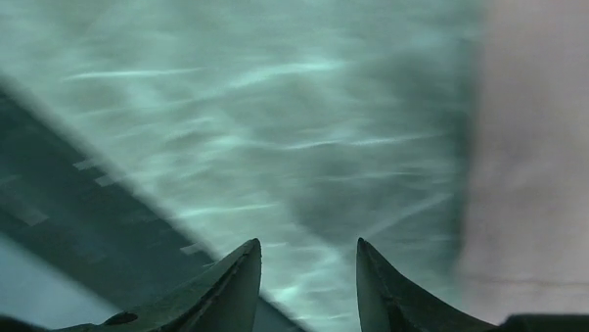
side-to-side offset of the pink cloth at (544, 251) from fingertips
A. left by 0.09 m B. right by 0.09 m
B
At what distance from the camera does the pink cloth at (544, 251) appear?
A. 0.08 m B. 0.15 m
B
